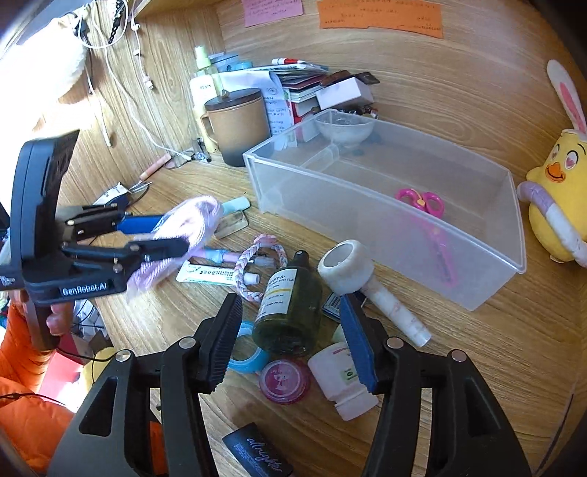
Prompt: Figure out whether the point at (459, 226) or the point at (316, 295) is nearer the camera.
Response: The point at (316, 295) is in front.

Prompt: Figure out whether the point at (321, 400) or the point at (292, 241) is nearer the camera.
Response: The point at (321, 400) is in front.

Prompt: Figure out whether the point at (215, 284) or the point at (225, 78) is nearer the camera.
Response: The point at (215, 284) is in front.

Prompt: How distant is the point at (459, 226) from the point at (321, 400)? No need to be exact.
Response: 0.23 meters

